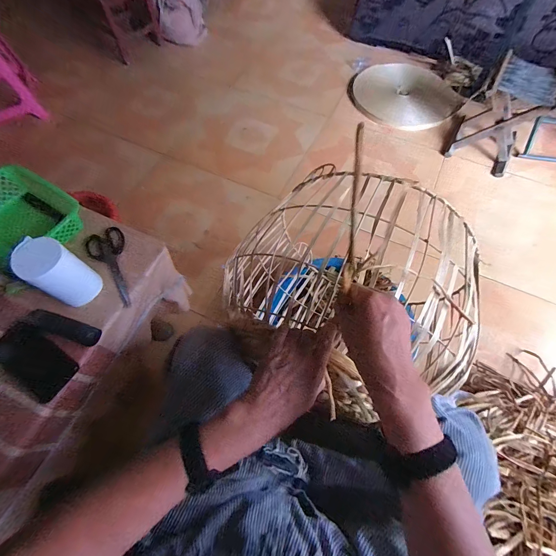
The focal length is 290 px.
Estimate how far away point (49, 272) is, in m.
0.500
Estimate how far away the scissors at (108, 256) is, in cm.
61.4
